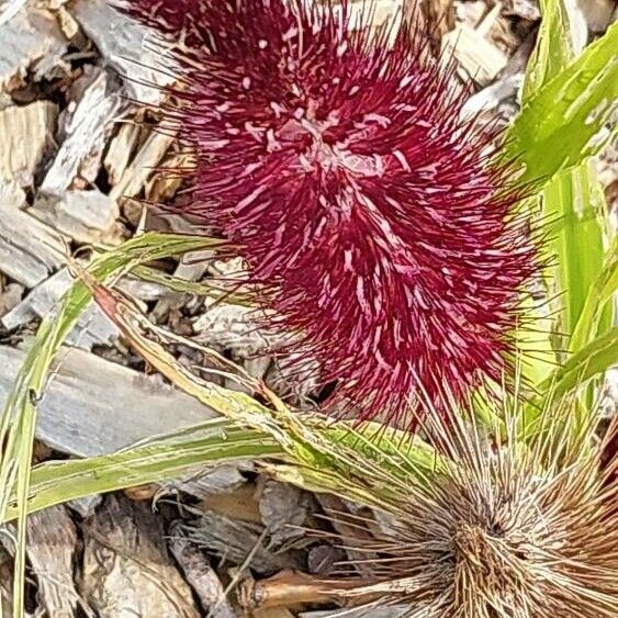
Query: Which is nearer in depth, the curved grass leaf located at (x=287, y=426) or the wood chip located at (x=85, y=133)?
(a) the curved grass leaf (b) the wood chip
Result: a
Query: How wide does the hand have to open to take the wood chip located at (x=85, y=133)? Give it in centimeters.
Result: 0.7 cm
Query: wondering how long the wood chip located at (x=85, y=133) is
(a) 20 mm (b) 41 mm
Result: a
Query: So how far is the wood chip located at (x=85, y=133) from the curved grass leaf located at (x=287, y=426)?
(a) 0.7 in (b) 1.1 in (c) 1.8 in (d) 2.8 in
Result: d
